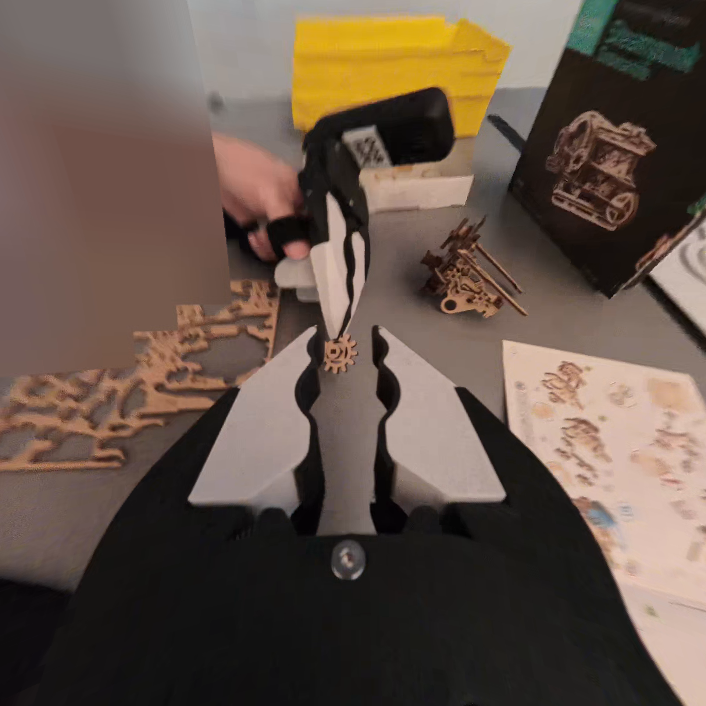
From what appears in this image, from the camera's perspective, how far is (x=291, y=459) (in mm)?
71

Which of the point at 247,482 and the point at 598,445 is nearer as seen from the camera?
the point at 247,482

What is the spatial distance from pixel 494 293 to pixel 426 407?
236 mm

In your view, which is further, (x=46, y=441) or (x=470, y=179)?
(x=470, y=179)

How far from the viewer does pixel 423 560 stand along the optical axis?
5.0cm

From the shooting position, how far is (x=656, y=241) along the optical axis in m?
0.23

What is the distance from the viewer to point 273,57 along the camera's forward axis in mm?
1161

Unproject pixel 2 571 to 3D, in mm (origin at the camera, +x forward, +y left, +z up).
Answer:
(157, 186, -116)

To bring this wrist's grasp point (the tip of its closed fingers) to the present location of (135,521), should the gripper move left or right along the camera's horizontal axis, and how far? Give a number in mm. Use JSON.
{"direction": "left", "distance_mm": 42}

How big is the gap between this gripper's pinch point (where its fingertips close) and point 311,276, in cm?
8.2

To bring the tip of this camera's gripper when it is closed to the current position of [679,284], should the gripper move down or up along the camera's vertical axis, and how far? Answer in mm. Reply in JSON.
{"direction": "up", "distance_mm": 52}

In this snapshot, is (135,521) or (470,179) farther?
(470,179)

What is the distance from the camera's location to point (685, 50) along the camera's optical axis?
19.2cm

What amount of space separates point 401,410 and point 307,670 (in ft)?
0.18

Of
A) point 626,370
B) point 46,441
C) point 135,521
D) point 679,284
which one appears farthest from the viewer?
point 679,284

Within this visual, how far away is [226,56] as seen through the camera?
1.13m

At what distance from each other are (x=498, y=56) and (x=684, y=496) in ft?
1.69

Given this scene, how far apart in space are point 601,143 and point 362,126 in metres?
0.21

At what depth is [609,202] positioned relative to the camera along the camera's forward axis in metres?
0.26

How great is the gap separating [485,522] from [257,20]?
5.392ft

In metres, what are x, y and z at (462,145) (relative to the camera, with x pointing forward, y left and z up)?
(0.454, -0.168, 0.317)

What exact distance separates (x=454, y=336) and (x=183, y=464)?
22.4cm

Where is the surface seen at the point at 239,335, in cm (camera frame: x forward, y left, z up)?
(24.8, 9.5, 1.5)

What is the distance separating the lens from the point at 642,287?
28.6 cm

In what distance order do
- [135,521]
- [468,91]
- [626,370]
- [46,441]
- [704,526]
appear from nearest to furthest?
[135,521] → [704,526] → [46,441] → [626,370] → [468,91]

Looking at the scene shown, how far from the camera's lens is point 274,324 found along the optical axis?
24.8 cm

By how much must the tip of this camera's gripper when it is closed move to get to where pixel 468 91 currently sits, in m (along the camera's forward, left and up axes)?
(0.262, -0.163, 0.354)
